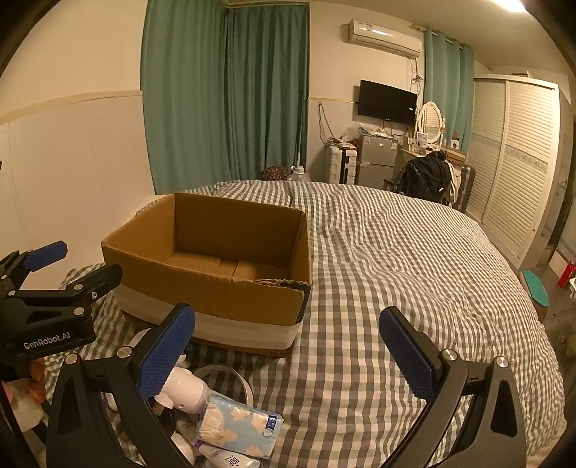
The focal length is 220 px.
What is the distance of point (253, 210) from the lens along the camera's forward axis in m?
0.377

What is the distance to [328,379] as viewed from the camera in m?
0.204

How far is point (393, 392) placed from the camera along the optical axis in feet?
0.665

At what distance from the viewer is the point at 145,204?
963 mm

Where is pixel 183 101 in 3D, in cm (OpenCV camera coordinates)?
(-78.8, -106.4, 131.0)

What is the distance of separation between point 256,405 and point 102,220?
0.849m

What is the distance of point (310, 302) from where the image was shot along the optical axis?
29.1 cm

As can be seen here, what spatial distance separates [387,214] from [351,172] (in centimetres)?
189.7

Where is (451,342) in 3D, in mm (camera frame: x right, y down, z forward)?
(308, 190, 295)

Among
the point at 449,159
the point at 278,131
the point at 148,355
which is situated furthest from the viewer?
the point at 278,131

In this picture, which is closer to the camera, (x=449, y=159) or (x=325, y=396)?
(x=325, y=396)

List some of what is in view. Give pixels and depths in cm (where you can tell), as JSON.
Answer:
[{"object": "grey-and-white checked duvet", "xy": [396, 274]}, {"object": "white tube", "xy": [223, 459]}, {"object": "pale blue tissue pack", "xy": [241, 428], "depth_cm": 15.3}]

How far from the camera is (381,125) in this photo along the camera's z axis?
257.9cm

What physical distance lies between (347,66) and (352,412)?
10.861 feet

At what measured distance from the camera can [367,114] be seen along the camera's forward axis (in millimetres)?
2481

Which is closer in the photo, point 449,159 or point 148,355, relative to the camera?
point 148,355

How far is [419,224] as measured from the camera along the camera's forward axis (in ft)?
2.359

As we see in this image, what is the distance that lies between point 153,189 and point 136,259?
3.568ft
